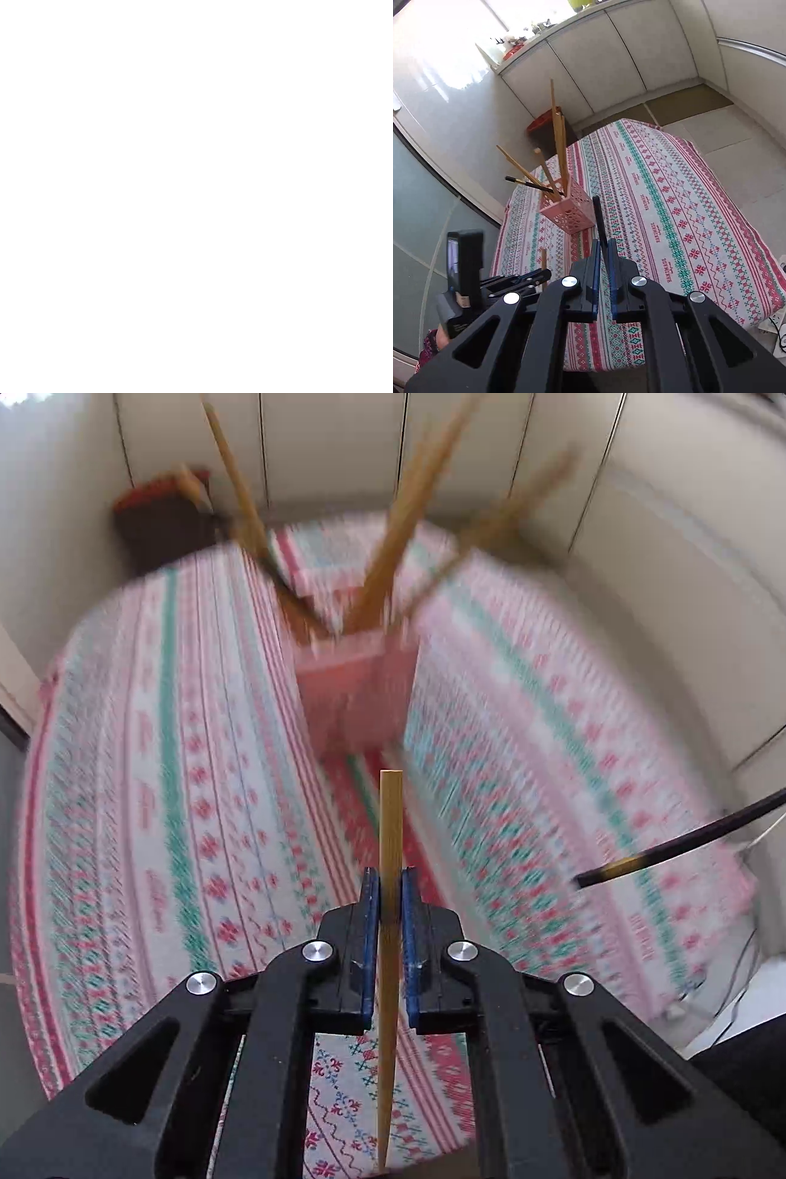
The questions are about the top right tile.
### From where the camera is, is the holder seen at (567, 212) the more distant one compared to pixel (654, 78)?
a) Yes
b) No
b

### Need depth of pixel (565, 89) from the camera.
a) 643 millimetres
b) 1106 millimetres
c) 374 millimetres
b

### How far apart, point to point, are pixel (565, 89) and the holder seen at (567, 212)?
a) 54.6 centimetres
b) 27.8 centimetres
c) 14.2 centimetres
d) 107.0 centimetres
d

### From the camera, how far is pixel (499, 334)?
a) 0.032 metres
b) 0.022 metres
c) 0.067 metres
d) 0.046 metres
d

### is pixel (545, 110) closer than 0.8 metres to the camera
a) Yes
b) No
b

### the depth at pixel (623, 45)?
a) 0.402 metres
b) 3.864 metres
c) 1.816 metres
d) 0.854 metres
d

